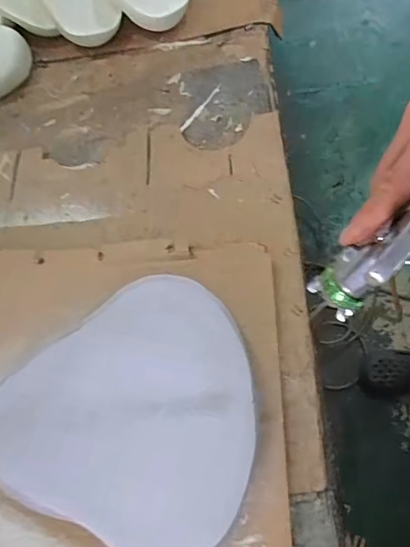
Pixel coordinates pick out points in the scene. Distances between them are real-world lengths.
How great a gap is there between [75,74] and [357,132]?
1.06 m

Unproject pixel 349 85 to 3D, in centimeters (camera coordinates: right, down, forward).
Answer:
(55.5, -71.5, 166.8)

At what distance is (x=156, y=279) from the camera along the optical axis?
0.68 m

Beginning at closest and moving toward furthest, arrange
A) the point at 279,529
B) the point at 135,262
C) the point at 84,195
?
the point at 279,529, the point at 135,262, the point at 84,195

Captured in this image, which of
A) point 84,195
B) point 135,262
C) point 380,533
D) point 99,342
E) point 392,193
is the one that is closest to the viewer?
point 392,193

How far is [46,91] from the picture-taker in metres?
0.99

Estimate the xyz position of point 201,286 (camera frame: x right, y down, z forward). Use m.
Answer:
(0.000, 0.017, 0.676)

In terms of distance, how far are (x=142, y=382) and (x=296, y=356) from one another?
220mm

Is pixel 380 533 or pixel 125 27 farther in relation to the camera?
pixel 380 533

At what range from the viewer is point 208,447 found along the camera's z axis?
2.049 feet

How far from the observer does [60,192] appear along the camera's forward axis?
0.84m

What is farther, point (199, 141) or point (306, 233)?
point (306, 233)

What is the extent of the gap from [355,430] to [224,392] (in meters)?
0.86

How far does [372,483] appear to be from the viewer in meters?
1.29

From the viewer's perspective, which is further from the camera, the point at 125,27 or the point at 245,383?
the point at 125,27

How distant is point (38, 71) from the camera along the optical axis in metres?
1.02

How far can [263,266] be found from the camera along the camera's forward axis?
0.70m

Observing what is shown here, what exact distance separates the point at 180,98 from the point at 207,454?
0.64m

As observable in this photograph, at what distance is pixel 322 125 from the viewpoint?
163.8 cm

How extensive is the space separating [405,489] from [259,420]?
886mm

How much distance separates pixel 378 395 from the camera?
1.32 metres

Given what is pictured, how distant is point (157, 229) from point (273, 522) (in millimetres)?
449

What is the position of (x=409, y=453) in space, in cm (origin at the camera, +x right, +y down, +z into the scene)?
(58.2, 50.5, 128.4)
